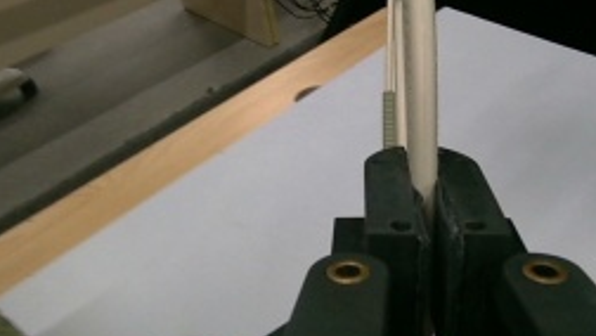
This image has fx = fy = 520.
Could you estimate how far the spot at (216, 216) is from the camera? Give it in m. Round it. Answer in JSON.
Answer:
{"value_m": 0.48}
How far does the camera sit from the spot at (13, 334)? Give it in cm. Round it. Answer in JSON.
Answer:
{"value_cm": 35}
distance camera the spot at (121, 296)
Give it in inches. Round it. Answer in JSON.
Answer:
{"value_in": 17}
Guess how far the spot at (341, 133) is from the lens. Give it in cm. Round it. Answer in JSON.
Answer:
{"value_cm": 54}
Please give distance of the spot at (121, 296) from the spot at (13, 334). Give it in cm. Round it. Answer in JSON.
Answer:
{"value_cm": 9}
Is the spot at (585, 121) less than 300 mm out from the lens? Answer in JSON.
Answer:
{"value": false}
